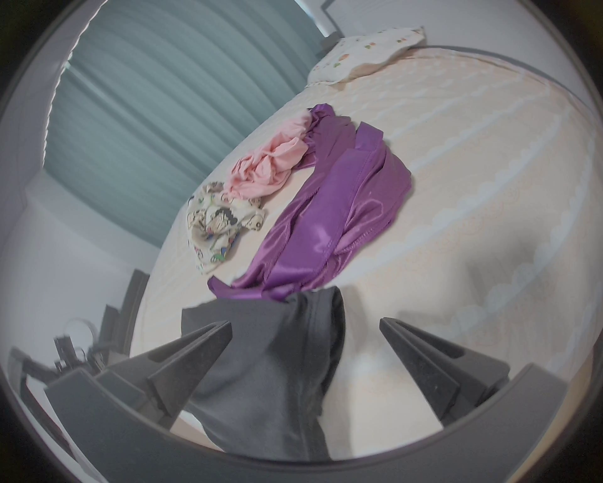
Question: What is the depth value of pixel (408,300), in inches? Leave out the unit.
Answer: 4.1

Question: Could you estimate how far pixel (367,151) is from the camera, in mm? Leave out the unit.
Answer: 157

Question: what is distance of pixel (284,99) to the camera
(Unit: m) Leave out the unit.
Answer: 1.113

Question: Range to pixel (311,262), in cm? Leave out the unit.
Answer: 15.3

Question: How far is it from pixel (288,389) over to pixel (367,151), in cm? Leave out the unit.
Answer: 23.1

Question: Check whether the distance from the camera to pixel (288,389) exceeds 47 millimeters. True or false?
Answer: true

